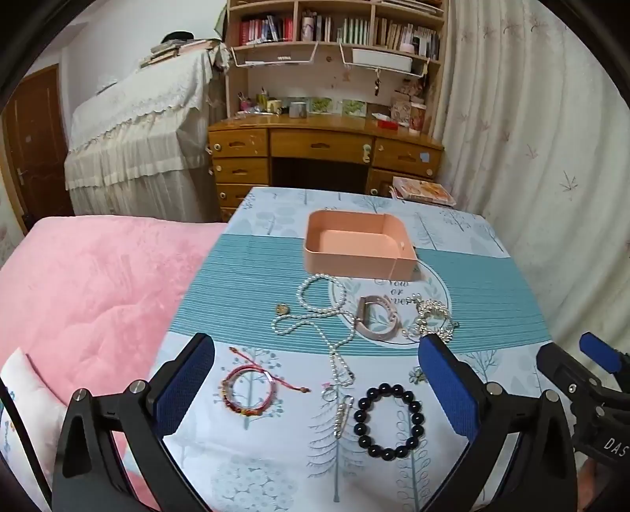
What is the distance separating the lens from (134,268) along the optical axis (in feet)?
1.801

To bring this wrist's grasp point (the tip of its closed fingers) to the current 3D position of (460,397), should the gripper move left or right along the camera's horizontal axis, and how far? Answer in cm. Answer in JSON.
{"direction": "right", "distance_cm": 5.3}

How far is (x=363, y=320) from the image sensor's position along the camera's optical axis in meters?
0.326

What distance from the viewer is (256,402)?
0.238 metres

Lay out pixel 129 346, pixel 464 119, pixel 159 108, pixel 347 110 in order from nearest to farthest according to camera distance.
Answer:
1. pixel 129 346
2. pixel 464 119
3. pixel 159 108
4. pixel 347 110

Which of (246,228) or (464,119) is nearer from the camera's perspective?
(246,228)

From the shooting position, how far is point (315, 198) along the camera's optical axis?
572 millimetres

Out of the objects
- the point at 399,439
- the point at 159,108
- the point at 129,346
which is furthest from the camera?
the point at 159,108

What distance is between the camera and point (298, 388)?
0.252 meters

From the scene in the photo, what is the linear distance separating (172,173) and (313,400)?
1.326 m

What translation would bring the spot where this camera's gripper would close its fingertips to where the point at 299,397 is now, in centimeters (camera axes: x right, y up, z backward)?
(-1.5, -11.3, -11.5)

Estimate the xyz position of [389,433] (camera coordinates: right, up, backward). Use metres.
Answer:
(0.084, -0.184, -0.213)

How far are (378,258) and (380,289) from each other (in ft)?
0.164

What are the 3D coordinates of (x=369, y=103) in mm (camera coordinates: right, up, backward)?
(361, 1051, -1265)

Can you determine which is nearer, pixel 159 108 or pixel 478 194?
pixel 478 194

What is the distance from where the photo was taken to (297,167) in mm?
1406

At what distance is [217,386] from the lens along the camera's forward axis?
0.247 m

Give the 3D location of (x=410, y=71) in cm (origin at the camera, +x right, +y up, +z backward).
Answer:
(49.5, 100.1, -85.6)

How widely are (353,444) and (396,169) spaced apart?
113.4cm

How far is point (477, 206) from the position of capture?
0.754m

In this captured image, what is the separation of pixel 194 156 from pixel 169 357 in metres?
1.207

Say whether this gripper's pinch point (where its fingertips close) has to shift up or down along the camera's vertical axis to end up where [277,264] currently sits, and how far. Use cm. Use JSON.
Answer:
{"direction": "up", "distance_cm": 3.9}

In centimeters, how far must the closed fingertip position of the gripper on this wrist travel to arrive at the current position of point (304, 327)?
19.0

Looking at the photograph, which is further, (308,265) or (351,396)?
(308,265)

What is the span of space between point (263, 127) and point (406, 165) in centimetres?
70.7

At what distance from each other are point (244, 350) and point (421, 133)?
1.371 meters

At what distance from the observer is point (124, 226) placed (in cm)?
68.5
